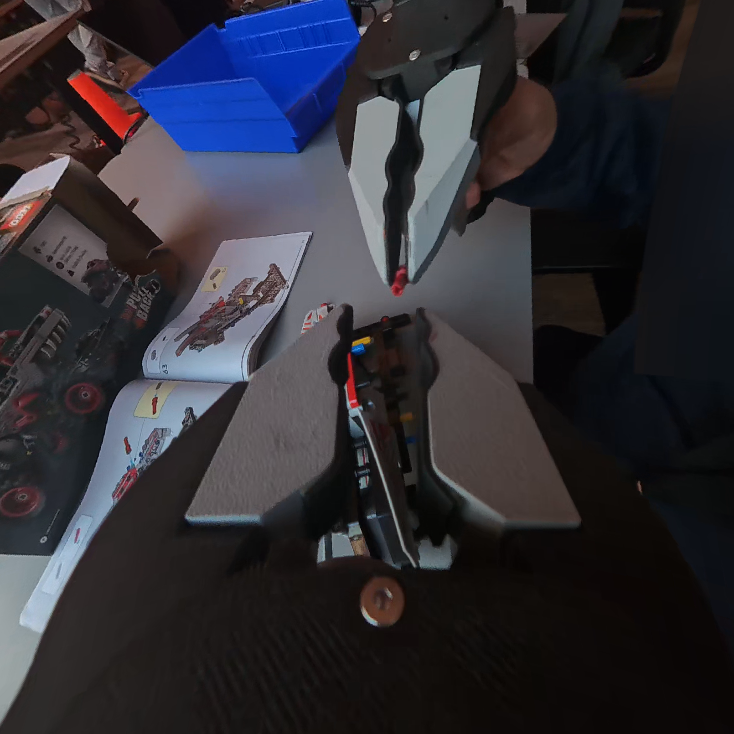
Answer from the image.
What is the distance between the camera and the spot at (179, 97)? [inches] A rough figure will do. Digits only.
20
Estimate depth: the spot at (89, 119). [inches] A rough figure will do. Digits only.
75
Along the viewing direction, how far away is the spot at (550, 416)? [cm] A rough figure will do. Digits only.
8
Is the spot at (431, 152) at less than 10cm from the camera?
No
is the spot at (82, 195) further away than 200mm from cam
Yes
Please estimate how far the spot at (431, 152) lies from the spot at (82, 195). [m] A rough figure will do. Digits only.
0.39
